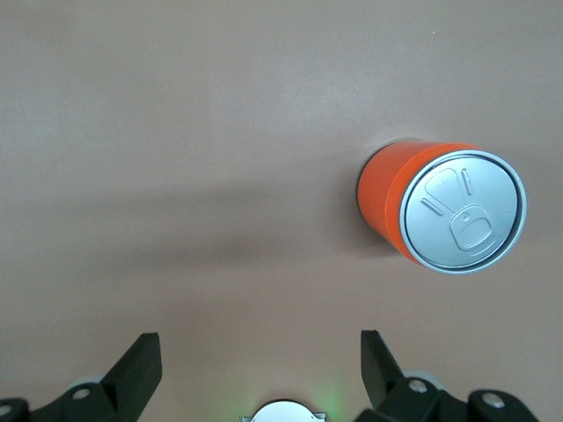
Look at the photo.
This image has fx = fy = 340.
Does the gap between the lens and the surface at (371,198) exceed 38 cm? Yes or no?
Yes
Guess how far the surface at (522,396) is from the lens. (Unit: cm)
73.1
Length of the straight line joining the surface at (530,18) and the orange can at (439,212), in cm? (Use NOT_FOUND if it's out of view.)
41.1
